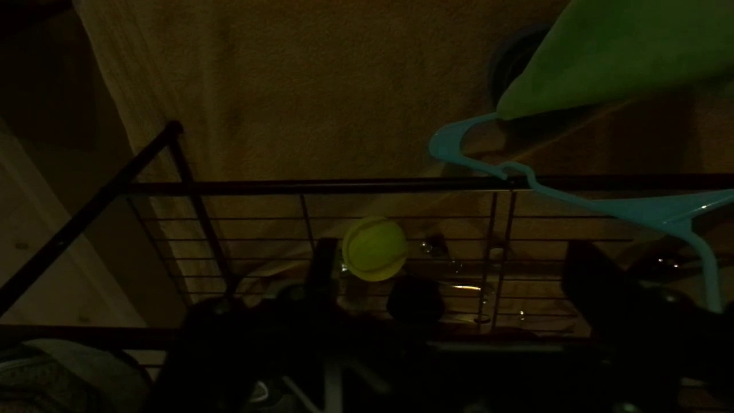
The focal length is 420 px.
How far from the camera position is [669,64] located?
12.65 inches

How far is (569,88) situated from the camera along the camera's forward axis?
367 mm

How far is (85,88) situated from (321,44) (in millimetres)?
1403

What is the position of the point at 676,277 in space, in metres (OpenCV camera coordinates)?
(0.285, 0.065, 0.391)

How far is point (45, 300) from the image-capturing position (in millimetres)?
1828

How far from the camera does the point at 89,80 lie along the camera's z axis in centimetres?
144.1

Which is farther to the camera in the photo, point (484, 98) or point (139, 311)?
point (139, 311)

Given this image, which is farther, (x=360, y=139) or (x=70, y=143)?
(x=70, y=143)

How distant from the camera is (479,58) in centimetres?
44.3

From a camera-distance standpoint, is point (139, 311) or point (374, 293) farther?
point (139, 311)

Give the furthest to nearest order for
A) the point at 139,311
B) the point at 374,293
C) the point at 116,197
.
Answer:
the point at 139,311 > the point at 374,293 > the point at 116,197

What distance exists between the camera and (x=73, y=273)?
196.9 centimetres

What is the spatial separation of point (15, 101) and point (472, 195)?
1.757 meters

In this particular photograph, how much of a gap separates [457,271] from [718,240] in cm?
32.5

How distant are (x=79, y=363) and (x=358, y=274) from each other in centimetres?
21.4

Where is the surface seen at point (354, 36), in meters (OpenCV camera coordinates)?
(-0.016, -0.179, 0.440)

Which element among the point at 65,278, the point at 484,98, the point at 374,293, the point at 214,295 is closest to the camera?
the point at 484,98

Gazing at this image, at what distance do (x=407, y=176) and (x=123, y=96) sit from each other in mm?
366

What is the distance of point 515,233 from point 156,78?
499 mm

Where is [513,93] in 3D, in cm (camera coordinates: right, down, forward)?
(13.5, -10.8, 39.6)

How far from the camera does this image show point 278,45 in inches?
17.87

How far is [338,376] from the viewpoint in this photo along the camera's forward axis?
9.7 centimetres

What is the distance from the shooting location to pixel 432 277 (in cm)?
65.7
